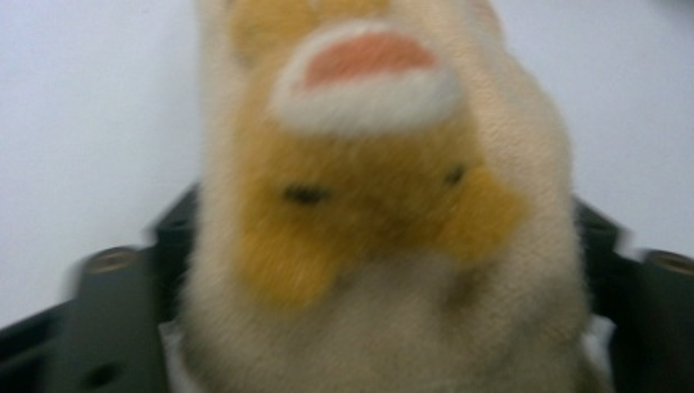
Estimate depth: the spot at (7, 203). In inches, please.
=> 4.3 inches
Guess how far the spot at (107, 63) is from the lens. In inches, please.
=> 5.1 inches
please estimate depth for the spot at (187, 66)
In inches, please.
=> 5.1 inches
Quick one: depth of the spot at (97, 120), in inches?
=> 4.7 inches
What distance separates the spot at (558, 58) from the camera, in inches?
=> 5.1 inches
